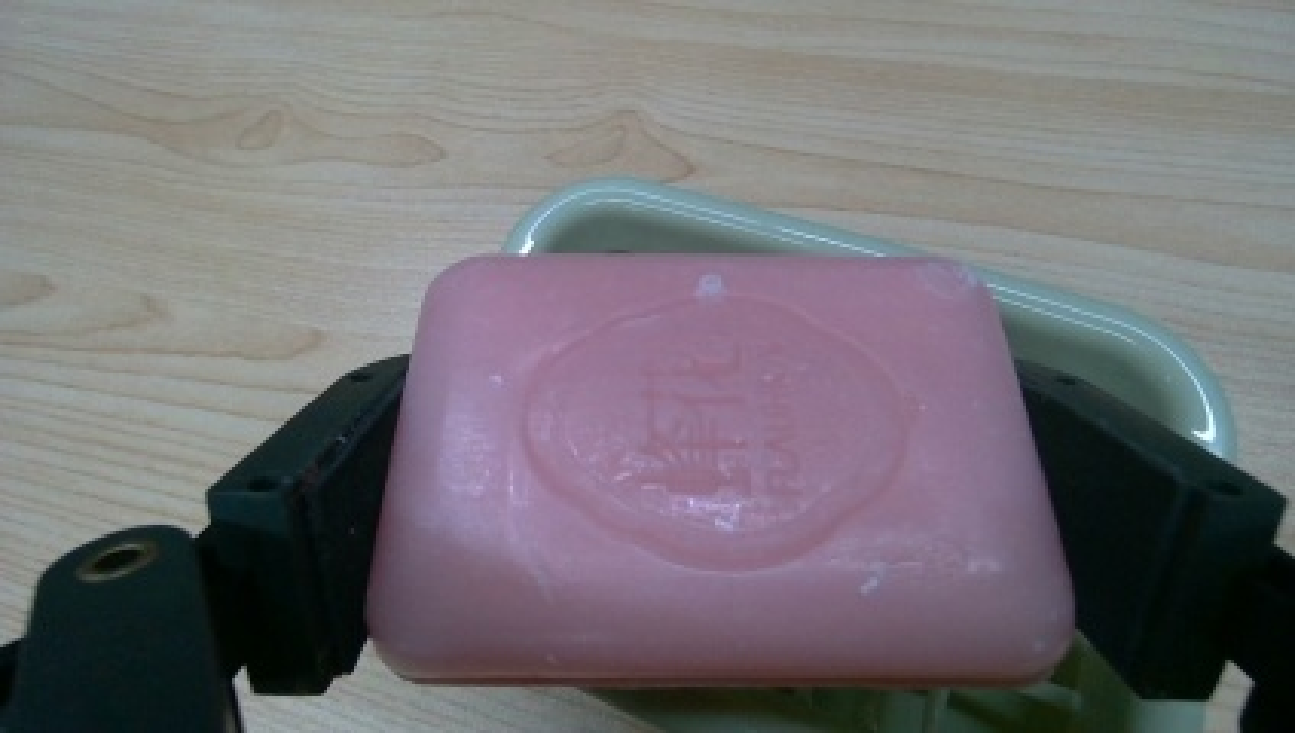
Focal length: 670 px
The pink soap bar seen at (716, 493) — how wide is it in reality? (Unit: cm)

5.0 cm

